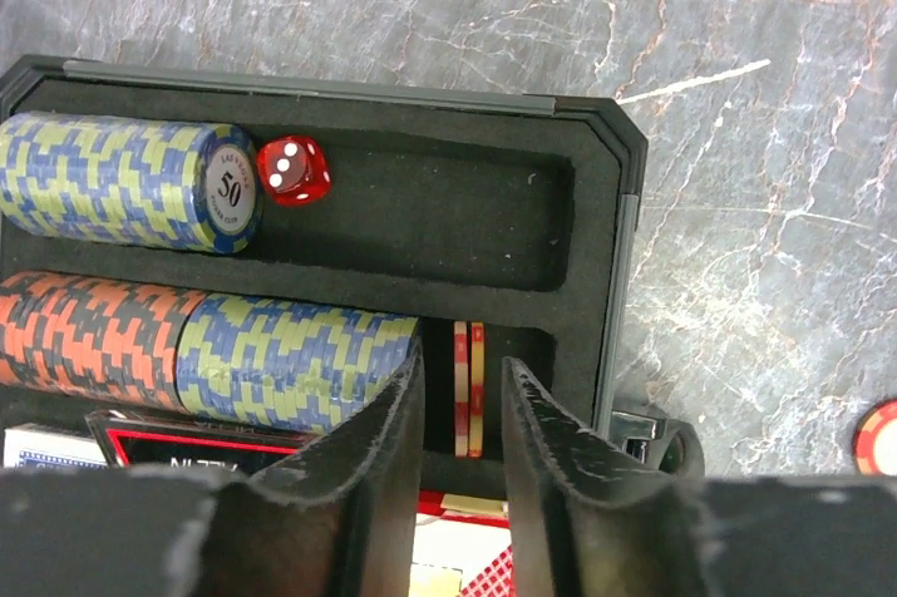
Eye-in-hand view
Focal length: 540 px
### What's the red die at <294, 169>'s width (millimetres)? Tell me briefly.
Just about 21 millimeters.

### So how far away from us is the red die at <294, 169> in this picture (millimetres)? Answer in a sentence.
It's 171 millimeters away.

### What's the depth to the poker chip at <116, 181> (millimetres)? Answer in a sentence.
It's roughly 154 millimeters from the lens.

